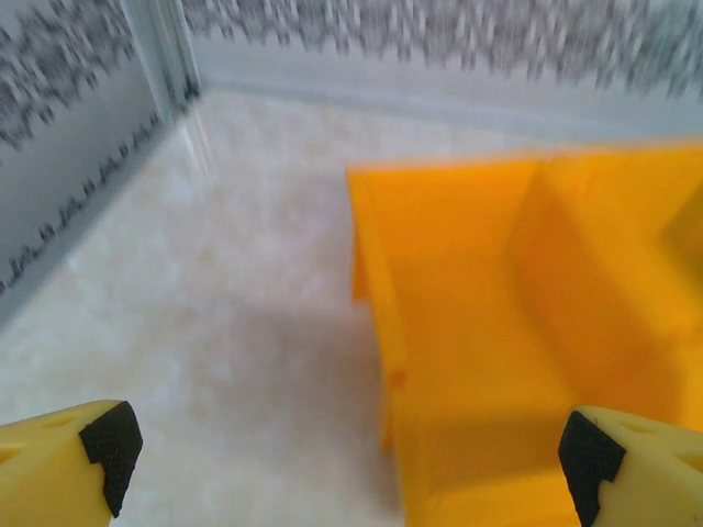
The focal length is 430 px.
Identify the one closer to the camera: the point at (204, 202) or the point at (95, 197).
The point at (204, 202)

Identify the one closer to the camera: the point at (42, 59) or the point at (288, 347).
The point at (288, 347)

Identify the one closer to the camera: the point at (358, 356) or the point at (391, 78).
The point at (358, 356)

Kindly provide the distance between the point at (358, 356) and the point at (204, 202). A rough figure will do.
Roughly 175 mm

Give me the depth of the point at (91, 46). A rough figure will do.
Roughly 369 mm

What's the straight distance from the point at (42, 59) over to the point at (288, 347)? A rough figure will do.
Roughly 294 mm

